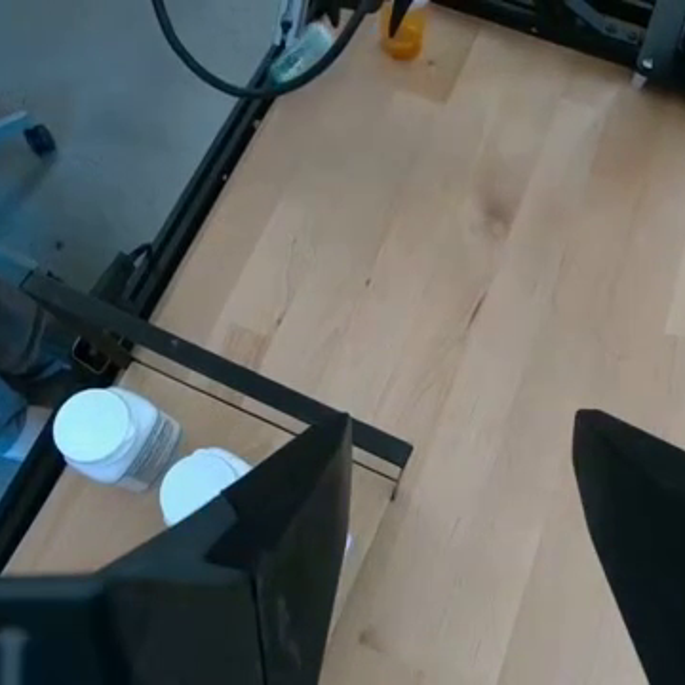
Q1. how far forward along the tool axis is the white cap located at (92, 427) relative to the finger tips
(Unit: inches) Leave out the unit.
A1. 7.4

Q2. Which direction, left or right, aligns the end effector with the white cap located at (92, 427)?
A2. left

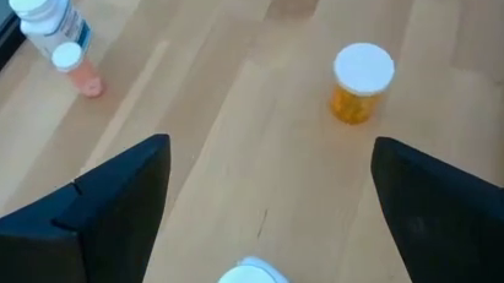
Q3. how far forward along the tool axis is the small white bottle located at (54, 25) relative to the finger tips
(Unit: inches) Leave out the unit.
A3. 10.6

Q4. Which direction, left or right, aligns the end effector with the small white bottle located at (54, 25)?
A4. left

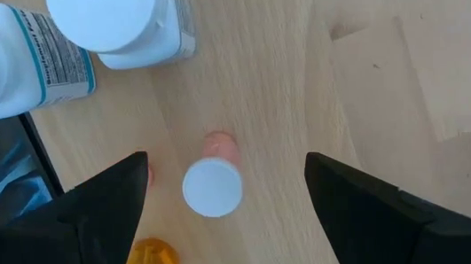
Q5. how far forward along the tool axis is the white medicine bottle located at (5, 68) relative to the finger tips
(Unit: inches) Leave out the unit.
A5. 0.7

Q6. Which direction, left or right, aligns the end effector with the printed label located at (62, 60)?
A6. left

